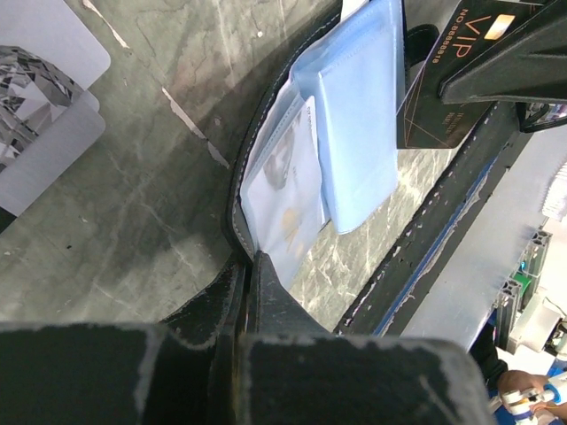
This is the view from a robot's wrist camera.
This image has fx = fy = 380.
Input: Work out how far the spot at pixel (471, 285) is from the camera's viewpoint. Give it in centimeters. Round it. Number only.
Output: 54
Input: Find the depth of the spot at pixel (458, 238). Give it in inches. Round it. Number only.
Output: 16
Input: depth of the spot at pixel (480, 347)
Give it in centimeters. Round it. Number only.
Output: 102
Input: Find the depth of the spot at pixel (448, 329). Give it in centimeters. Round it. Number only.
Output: 54
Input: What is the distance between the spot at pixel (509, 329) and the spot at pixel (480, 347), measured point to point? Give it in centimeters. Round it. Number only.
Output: 16
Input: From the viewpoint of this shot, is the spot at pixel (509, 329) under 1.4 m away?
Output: Yep.
